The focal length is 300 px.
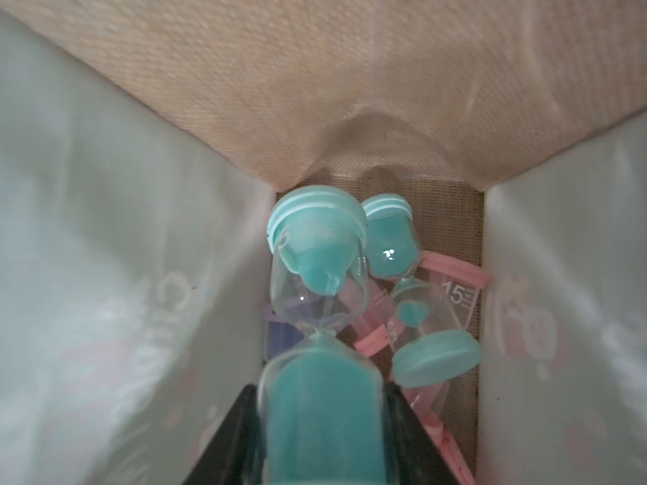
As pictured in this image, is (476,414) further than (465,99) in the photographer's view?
Yes

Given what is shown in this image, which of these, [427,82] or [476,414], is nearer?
[427,82]

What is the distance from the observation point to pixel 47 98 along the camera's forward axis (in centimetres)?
6.6

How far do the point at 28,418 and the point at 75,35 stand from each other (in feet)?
0.312

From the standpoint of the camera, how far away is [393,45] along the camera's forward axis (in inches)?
2.96

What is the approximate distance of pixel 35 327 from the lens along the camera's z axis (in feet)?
0.255

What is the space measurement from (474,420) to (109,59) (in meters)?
0.257

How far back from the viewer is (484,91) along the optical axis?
92 millimetres

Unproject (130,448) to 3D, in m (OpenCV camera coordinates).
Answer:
(-0.080, 0.079, 0.124)

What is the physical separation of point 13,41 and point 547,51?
117 mm

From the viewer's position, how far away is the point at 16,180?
0.213 ft

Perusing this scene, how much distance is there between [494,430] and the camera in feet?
0.619

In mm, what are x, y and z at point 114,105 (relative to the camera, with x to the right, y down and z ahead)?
(-60, -37, 82)

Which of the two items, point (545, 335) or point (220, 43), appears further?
point (545, 335)

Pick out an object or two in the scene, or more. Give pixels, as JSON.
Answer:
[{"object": "pink hourglass", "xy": [452, 292]}]

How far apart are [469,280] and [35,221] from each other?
0.672 feet

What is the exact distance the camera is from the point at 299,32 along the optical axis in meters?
0.070

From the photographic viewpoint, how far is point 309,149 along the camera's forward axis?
0.514 feet
